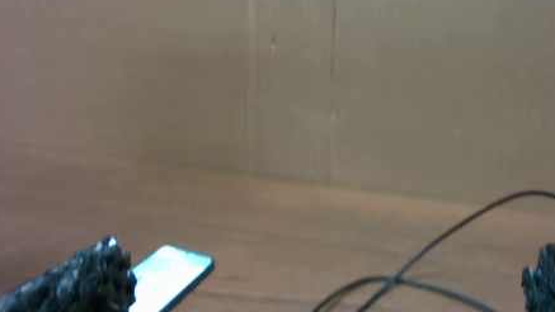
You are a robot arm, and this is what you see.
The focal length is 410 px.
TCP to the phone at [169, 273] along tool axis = 26 cm
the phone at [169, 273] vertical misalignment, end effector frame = 27 cm down
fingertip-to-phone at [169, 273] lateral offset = 18 cm to the left
